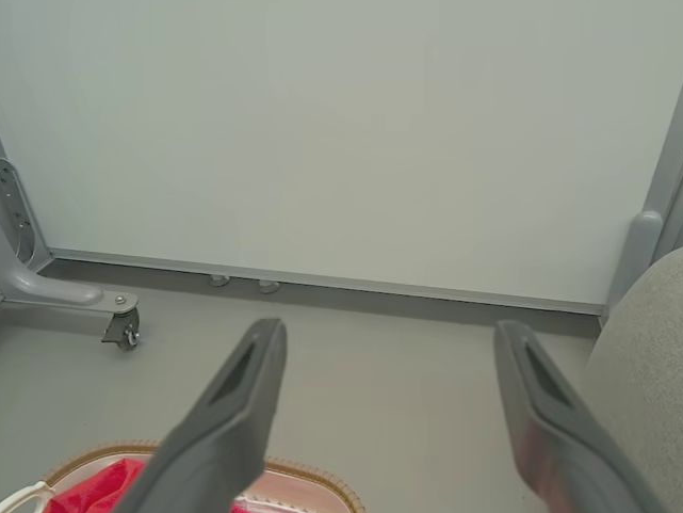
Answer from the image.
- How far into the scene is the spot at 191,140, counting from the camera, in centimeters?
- About 76.7cm.
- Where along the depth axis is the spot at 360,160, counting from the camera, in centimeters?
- Roughly 72.6cm.
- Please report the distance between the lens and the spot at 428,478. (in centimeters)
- It's 60.3cm away.
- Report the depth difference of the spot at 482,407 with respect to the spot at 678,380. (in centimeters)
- by 34.7cm
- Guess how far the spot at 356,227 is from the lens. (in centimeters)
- About 78.1cm.
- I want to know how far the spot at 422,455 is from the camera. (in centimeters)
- 63.0cm.
